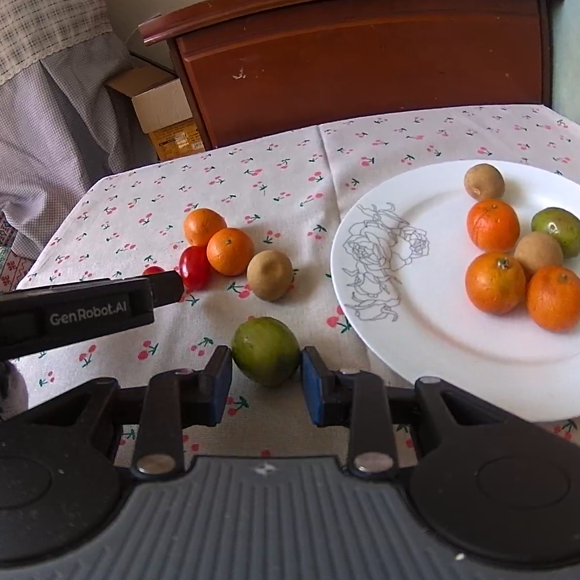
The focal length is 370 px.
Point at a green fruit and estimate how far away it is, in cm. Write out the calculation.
Pixel: (264, 347)
Endpoints: (242, 323), (289, 376)
Size in pixels = sqrt((289 - 242)**2 + (376 - 323)**2) = 71 px
Real size ~ 2.8 cm
Distance from the camera = focal length * real size / size in pixels = 370 * 2.8 / 71 = 14.6 cm
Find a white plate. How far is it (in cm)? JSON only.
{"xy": [402, 249], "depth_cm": 20.5}
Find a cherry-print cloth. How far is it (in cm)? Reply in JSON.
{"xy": [287, 188], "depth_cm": 29.9}
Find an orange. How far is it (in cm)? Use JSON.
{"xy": [493, 276], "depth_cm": 14.4}
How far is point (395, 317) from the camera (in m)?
0.163
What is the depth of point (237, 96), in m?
0.397
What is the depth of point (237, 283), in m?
0.229
